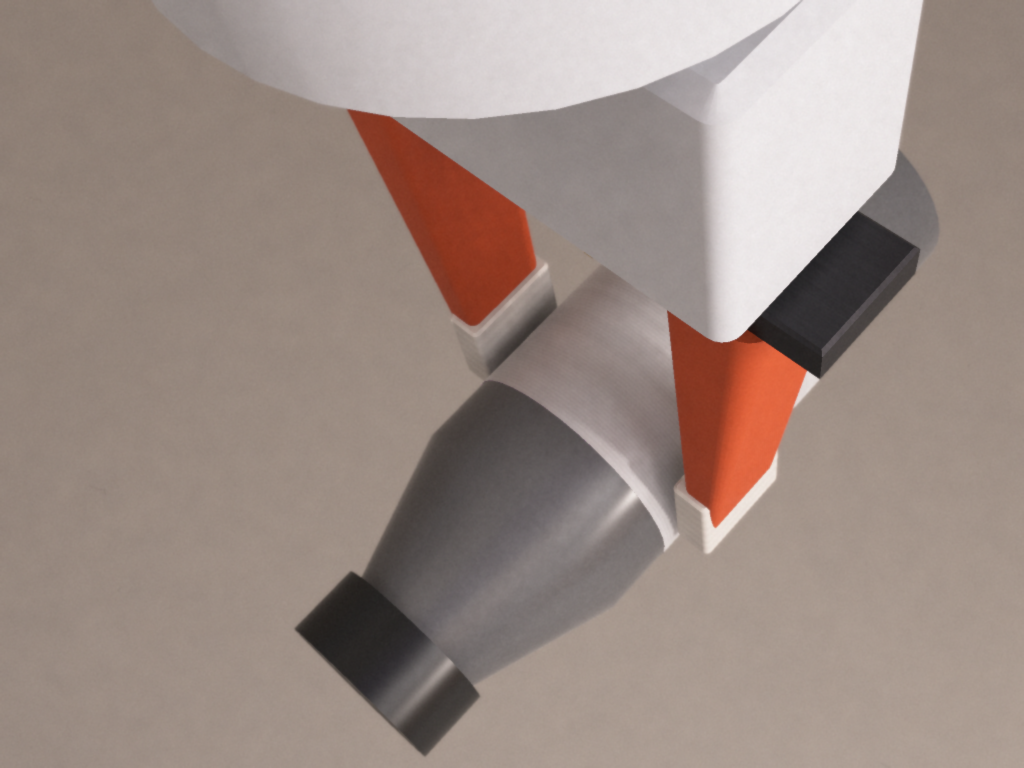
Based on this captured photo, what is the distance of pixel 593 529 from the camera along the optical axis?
216mm

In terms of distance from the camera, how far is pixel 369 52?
10.2cm

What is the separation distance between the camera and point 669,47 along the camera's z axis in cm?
10.4

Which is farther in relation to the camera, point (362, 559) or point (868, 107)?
point (362, 559)

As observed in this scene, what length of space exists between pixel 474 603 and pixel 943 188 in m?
0.805

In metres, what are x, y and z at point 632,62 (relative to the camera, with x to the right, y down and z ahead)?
(0.009, -0.024, 0.104)

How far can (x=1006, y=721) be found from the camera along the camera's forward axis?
0.612 meters

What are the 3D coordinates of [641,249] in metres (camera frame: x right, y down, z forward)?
(0.013, -0.014, 0.138)

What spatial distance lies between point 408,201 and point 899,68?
88 millimetres

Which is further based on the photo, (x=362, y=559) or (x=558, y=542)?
(x=362, y=559)

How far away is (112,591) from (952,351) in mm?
491

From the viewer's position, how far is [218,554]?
690 millimetres

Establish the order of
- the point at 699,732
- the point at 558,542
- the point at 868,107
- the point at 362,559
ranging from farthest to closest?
the point at 362,559, the point at 699,732, the point at 558,542, the point at 868,107

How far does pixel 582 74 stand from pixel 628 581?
0.135 m

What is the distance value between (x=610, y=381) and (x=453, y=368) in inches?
22.87

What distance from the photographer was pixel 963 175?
953mm

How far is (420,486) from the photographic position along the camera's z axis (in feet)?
0.734

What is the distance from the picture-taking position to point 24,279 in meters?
0.866

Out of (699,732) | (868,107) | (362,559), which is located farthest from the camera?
(362,559)

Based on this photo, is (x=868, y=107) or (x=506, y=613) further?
(x=506, y=613)

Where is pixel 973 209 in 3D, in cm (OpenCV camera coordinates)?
(31.1, -11.7, 92.1)

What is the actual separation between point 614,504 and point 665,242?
0.297ft

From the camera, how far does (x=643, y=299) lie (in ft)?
0.741
